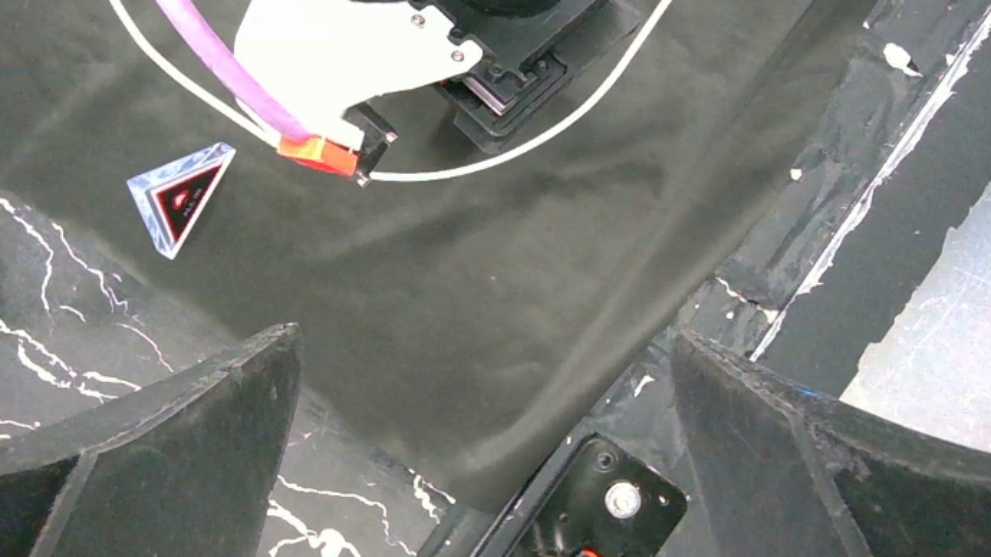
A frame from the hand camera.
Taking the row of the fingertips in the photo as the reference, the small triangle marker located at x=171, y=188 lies above it.
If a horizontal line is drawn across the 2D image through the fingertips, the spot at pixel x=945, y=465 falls below it.
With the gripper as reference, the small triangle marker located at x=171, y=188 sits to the left.
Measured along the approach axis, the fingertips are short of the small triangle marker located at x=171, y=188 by 5.8 in.
